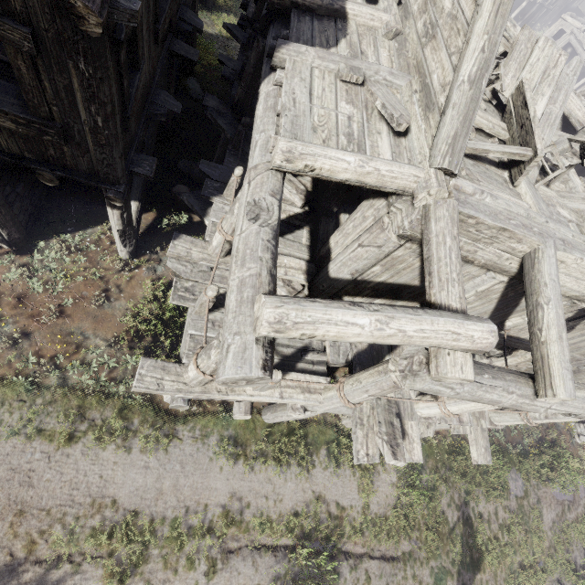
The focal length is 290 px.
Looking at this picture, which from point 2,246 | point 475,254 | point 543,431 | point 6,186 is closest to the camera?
point 475,254

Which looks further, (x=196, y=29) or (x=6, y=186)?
(x=196, y=29)

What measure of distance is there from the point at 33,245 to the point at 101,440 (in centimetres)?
468

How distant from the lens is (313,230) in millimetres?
7062

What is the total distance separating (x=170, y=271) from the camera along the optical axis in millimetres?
7793

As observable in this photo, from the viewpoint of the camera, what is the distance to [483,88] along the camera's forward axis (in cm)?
394

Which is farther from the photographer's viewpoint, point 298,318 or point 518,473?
point 518,473

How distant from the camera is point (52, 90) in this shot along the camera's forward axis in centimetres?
371

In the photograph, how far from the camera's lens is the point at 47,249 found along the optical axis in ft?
22.6

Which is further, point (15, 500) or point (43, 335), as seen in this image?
point (43, 335)

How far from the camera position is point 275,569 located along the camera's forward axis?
6.27 meters

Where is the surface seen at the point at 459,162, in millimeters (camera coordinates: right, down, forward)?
(2304, -1799, 4039)

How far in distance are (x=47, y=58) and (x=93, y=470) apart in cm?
657

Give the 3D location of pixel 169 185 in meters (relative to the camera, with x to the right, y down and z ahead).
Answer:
(-3.67, -3.20, 8.73)

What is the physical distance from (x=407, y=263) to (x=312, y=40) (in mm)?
4320

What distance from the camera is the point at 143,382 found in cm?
441

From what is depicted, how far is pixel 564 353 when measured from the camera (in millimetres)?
4227

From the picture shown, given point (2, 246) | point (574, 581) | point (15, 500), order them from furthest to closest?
point (574, 581)
point (2, 246)
point (15, 500)

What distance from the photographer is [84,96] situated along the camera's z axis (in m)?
3.75

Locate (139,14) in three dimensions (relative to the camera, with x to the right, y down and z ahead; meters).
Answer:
(-1.67, -3.04, 3.19)

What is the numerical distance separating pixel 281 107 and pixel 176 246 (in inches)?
119

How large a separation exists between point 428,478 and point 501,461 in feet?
10.5

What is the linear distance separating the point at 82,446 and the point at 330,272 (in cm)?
586
